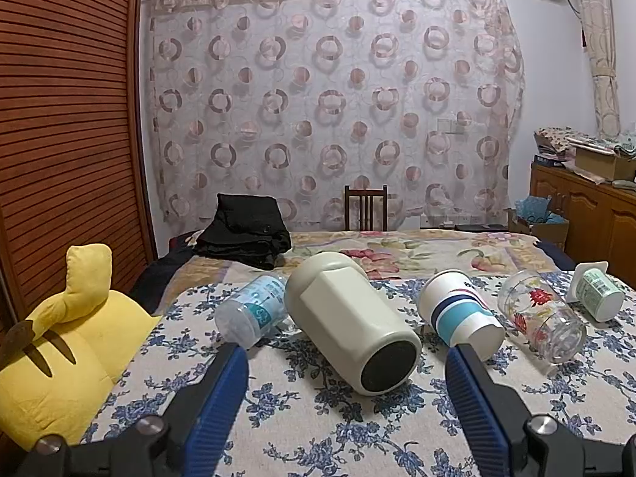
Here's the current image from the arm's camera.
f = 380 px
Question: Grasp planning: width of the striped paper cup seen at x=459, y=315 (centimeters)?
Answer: 5.8

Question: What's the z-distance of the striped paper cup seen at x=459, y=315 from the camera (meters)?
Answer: 0.338

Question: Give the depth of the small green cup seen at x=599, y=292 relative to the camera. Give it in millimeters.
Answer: 382

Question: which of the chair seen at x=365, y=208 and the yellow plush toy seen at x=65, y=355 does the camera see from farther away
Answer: chair

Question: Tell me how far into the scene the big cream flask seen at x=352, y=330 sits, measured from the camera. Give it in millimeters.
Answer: 292

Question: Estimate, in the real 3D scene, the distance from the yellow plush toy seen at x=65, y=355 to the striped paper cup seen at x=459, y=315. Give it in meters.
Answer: 0.590

